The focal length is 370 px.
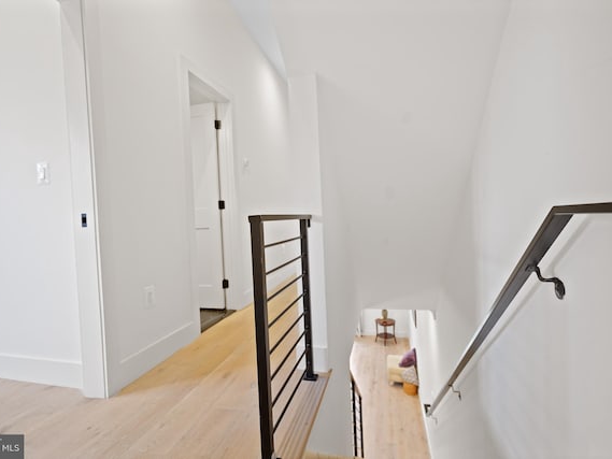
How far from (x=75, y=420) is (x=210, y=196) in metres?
2.17

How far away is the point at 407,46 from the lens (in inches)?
79.9

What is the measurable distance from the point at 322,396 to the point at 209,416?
59cm

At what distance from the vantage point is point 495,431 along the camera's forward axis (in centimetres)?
207

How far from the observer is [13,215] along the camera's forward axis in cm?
197

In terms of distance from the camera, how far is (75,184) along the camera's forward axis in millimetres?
1805

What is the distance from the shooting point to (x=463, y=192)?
107 inches

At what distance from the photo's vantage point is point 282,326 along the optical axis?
307cm

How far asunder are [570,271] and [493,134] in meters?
1.08

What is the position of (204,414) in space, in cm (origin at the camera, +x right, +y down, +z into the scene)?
(-47, 86, 169)

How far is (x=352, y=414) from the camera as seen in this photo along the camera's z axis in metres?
3.50

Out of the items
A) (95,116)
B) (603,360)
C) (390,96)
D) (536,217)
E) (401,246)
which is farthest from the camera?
(401,246)

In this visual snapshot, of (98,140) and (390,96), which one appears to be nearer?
(98,140)

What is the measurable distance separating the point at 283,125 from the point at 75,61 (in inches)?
143

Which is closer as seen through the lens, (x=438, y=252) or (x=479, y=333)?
(x=479, y=333)

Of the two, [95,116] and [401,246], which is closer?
[95,116]

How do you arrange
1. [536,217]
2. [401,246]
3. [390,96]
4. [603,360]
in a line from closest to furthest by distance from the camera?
[603,360]
[536,217]
[390,96]
[401,246]

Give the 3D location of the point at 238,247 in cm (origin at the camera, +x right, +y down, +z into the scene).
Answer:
(-66, 18, 351)

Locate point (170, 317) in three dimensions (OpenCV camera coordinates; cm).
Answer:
(-90, 58, 240)

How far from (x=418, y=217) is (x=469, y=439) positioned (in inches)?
64.9

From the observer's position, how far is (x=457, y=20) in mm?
1897

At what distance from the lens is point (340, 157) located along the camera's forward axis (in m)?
2.62

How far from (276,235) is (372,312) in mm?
5626
